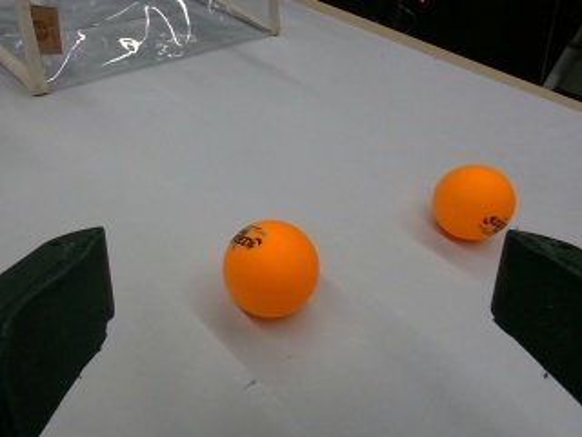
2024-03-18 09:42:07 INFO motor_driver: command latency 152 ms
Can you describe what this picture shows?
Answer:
Two orange balls sit on a white surface between dark gripper fingers, with a clear-sided framed object in the background.
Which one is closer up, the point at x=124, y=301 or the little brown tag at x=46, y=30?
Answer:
the point at x=124, y=301
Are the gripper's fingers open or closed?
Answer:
The gripper's fingers are open, with a wide gap between them.
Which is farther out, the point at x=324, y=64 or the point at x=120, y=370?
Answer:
the point at x=324, y=64
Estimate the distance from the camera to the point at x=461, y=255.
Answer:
21.5 centimetres
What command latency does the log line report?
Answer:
152 ms
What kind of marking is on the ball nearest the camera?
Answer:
Small dark printed lettering or a logo
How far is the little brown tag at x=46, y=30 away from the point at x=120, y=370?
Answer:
25.1 centimetres
